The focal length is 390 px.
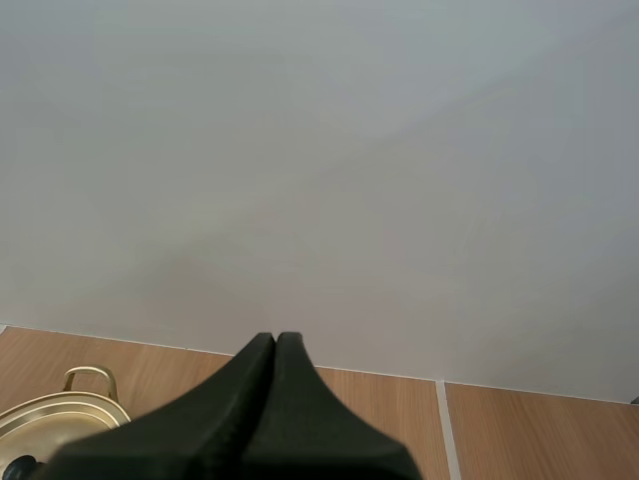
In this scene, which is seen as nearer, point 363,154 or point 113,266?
point 363,154

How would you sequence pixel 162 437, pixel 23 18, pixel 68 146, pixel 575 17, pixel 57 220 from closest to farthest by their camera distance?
pixel 162 437 < pixel 575 17 < pixel 23 18 < pixel 68 146 < pixel 57 220

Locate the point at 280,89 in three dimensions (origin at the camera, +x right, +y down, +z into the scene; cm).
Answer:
(-3.2, -11.8, 29.4)

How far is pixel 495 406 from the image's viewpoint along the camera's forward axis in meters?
0.50

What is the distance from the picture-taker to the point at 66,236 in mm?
420

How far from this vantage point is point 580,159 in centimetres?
30.2

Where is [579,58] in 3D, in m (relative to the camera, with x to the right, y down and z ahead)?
(0.174, -0.125, 0.258)

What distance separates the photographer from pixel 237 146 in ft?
1.08

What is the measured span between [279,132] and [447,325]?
0.29m

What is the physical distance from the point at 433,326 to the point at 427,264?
102 mm

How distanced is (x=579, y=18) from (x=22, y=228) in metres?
0.54

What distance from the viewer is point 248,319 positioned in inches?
18.97

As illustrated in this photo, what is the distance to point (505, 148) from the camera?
0.30 meters

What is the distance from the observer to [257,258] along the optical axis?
0.41 m

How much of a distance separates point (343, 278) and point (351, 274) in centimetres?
1.1

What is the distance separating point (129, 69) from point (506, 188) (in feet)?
1.05

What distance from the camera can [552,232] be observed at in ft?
1.15

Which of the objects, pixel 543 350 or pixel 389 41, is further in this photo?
pixel 543 350

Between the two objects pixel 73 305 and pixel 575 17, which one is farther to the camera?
pixel 73 305

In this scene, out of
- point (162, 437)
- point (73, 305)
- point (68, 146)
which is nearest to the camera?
point (162, 437)

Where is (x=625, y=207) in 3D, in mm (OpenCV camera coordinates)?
(258, -31, 325)

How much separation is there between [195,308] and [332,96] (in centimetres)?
31.3

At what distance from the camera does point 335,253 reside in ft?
1.30
